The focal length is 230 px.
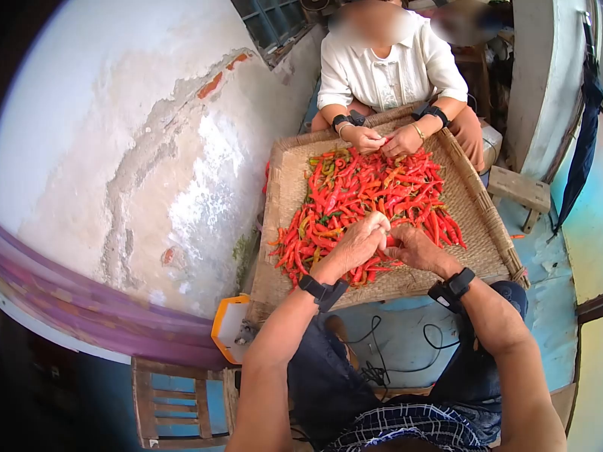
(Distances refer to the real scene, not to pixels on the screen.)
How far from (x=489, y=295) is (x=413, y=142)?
432mm

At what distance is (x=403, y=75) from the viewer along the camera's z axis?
1.859 feet

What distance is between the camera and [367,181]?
0.660 m

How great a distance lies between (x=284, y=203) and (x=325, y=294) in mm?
427

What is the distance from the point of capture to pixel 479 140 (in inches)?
21.45

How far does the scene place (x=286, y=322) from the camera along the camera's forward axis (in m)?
0.323

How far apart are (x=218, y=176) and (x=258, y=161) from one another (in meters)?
0.285

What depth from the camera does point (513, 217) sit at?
678 millimetres

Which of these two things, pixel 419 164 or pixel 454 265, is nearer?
pixel 454 265

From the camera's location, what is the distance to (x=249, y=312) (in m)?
0.535

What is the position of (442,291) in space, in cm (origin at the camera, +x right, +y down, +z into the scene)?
(24.1, 11.4, 33.5)

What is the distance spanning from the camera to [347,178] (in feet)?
2.315

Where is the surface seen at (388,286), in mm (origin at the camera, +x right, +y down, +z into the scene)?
(194, 138, 485)

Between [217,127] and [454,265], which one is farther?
[217,127]

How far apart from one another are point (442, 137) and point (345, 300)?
526mm

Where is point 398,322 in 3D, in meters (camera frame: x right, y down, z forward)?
(0.336, 0.347, 0.723)

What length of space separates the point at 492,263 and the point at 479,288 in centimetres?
18.4

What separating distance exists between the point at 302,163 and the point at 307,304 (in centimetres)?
60.6

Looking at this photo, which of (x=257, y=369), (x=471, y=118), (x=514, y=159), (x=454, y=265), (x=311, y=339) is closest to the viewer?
(x=257, y=369)

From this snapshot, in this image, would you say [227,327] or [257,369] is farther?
[227,327]

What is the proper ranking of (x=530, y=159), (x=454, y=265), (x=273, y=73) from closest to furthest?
(x=454, y=265) → (x=530, y=159) → (x=273, y=73)

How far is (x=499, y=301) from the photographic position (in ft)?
0.784

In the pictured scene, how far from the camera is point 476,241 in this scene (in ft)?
1.418
